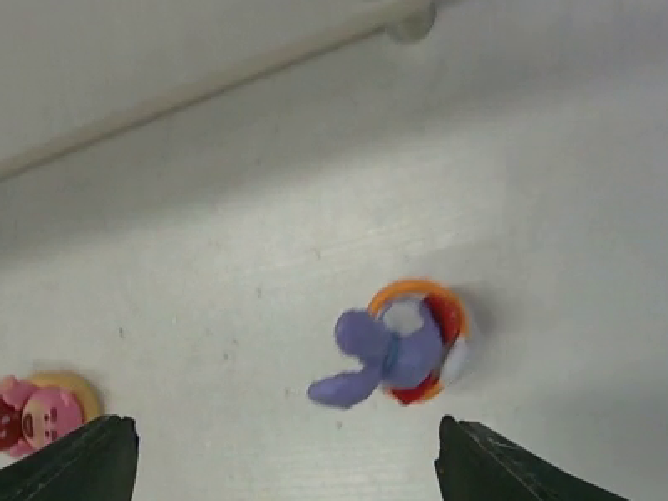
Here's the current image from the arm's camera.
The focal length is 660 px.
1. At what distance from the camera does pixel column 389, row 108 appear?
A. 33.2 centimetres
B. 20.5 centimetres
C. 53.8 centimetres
A
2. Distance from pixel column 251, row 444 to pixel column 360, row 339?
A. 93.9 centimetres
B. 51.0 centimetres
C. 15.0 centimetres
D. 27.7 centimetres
C
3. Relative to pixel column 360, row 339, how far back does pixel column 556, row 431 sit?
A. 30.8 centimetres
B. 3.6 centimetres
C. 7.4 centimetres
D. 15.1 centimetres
C
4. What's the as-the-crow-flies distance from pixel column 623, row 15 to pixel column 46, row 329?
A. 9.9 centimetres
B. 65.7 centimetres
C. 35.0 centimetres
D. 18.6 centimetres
C
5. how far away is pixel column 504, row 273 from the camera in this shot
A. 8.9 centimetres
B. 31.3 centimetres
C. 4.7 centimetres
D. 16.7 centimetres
B
